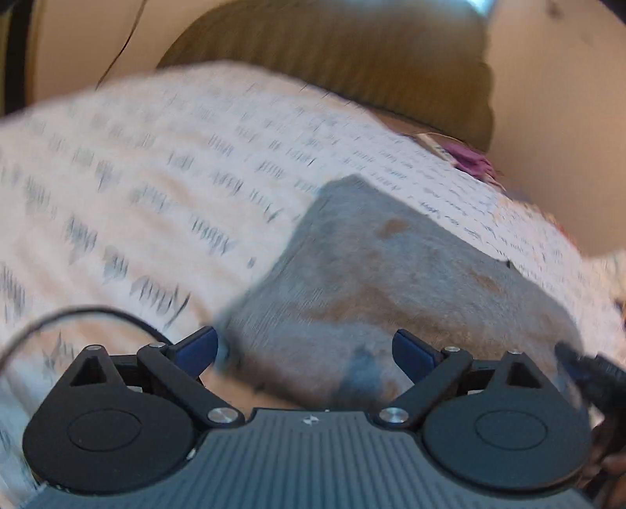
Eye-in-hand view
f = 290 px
(1) I need to know which is nearer the camera, the spot at pixel (140, 325) or the spot at pixel (545, 180).
Solution: spot at pixel (140, 325)
(2) I need to know which is nearer the camera, the spot at pixel (337, 481) or the spot at pixel (535, 197).
Solution: spot at pixel (337, 481)
(3) I need to know which is nearer the camera, the spot at pixel (231, 397) or the spot at pixel (417, 365).
Solution: spot at pixel (417, 365)
(4) Using depth, how far is the spot at pixel (429, 358) from the spot at pixel (417, 365), in m? Number only.
Solution: 0.009
(5) Please tell me the depth of the spot at pixel (429, 358) as seen from the camera. Report lengths in m. Number only.
Solution: 0.102
(6) What's the as-the-crow-flies distance from the spot at pixel (140, 325) to the spot at pixel (337, 481), in m? Number only.
Solution: 0.140
